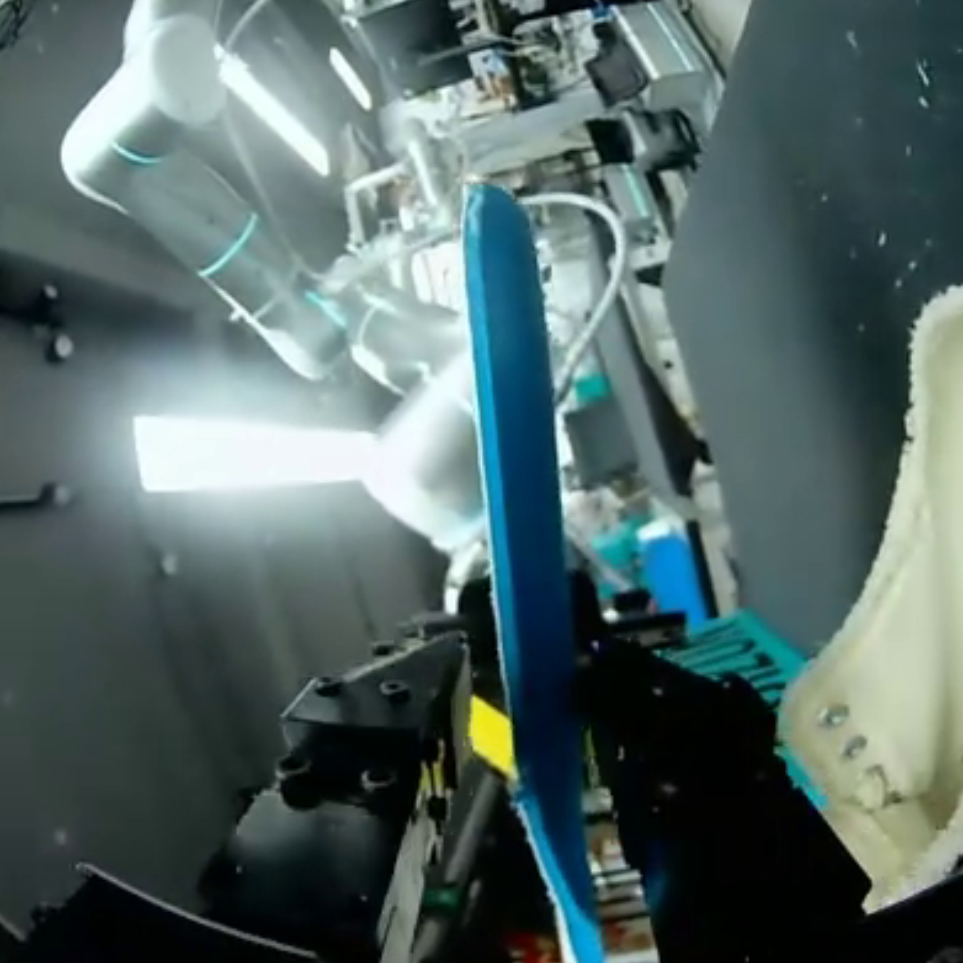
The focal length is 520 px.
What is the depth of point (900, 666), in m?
0.12
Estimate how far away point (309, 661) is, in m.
3.27
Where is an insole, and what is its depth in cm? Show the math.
Pixel: (506, 466)
Endpoints: (495, 613), (569, 605)
Size in the image = sqrt((569 - 495)^2 + (613 - 605)^2) = 74 px
True size: about 1.2 cm
Depth = focal length * true size / size in the image = 520 * 1.2 / 74 = 8.4 cm
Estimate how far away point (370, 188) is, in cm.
192.6
